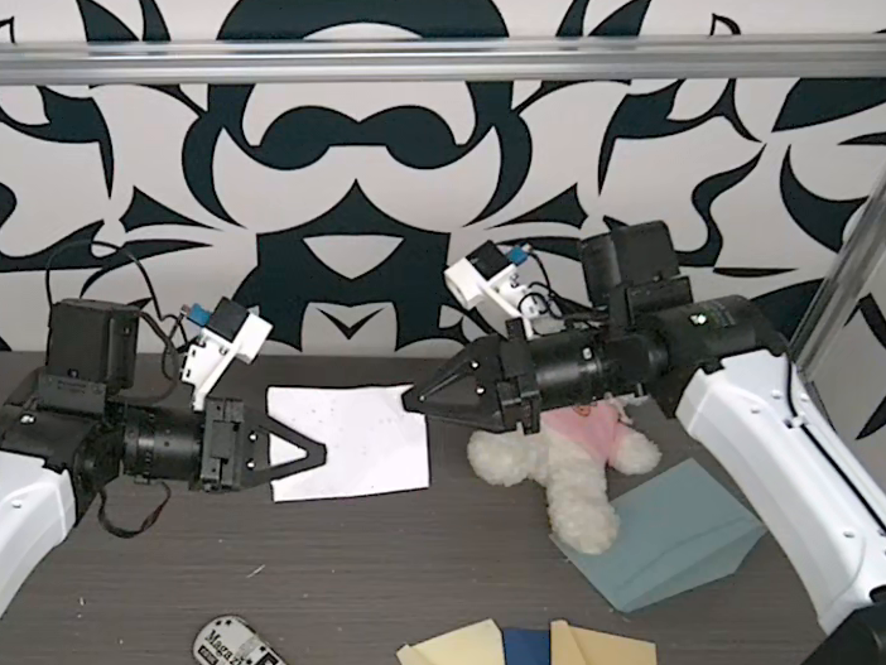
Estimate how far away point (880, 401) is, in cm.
111.5
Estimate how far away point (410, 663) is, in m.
0.957
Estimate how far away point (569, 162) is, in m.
1.050
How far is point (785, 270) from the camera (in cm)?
116.2
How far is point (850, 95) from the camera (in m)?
0.997
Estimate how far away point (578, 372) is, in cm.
70.1
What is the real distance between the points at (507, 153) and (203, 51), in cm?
34.0
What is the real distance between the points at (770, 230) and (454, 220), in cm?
37.1
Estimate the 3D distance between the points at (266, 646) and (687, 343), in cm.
50.2
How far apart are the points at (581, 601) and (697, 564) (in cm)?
13.8
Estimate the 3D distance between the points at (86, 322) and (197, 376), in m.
0.106
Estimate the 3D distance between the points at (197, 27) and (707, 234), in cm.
62.9
